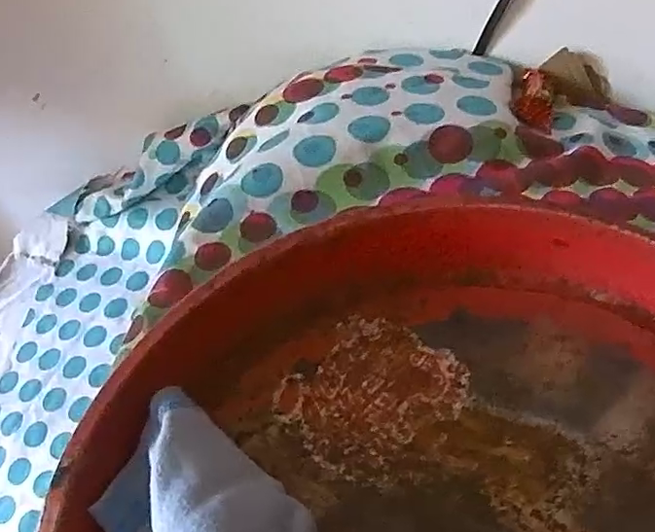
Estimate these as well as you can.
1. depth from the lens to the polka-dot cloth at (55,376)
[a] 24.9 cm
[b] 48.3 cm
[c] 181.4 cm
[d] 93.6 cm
[b]
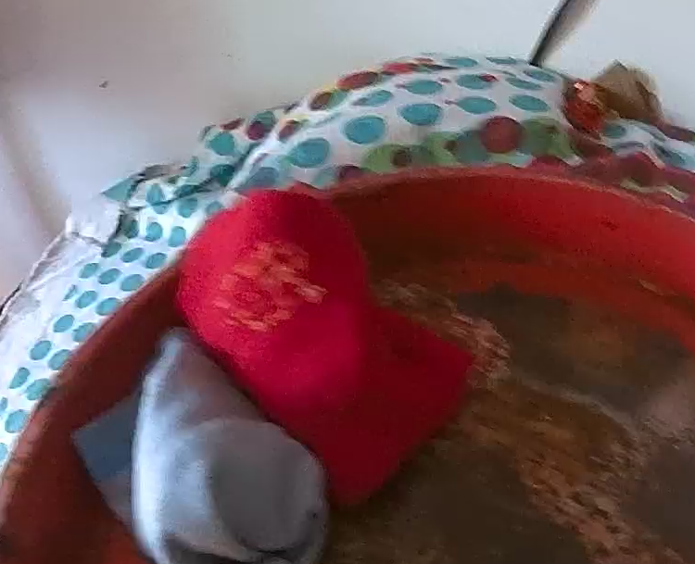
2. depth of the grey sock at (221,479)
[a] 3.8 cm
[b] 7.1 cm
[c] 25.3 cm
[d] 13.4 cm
[d]
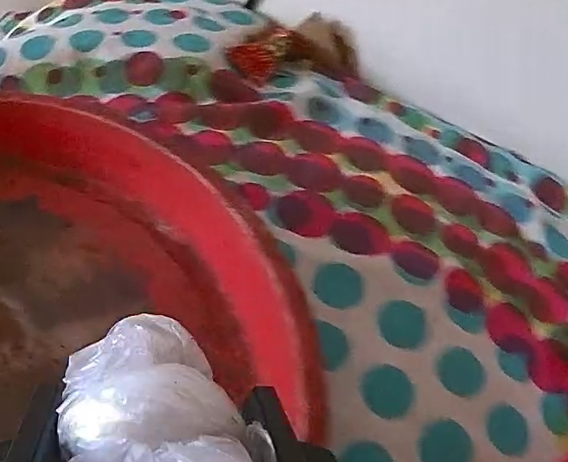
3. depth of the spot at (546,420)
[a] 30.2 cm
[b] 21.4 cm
[b]
